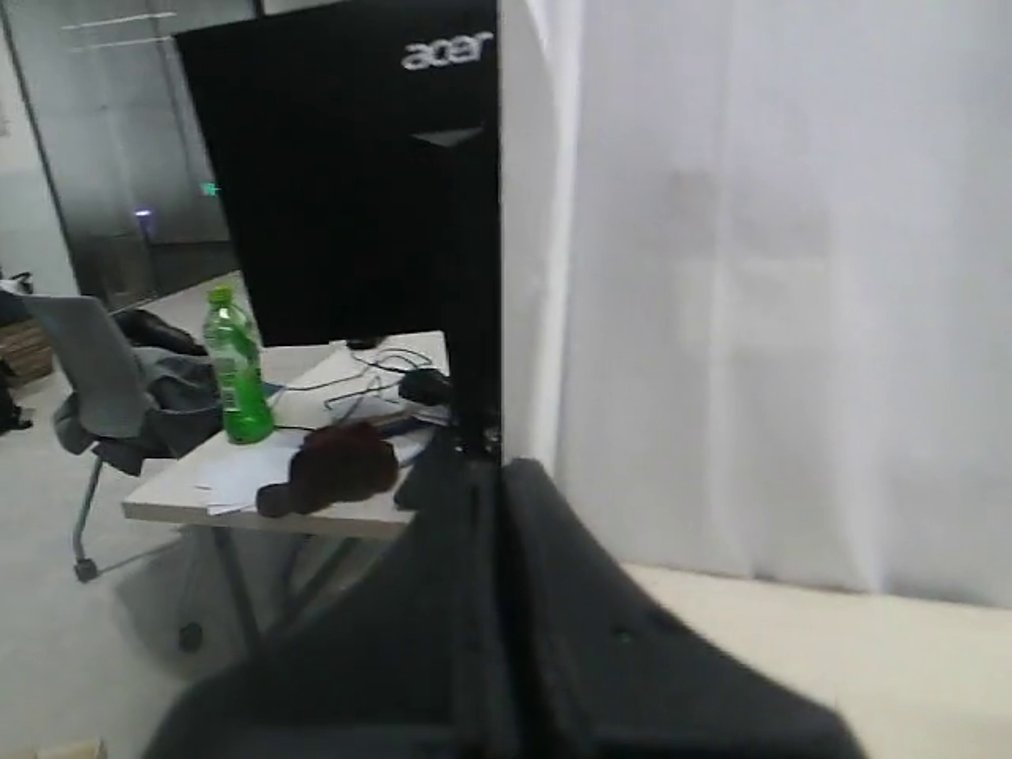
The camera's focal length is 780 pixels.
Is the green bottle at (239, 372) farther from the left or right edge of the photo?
Right.
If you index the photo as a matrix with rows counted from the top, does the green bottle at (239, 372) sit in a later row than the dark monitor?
Yes.
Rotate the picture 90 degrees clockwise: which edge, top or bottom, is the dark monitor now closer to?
Top.
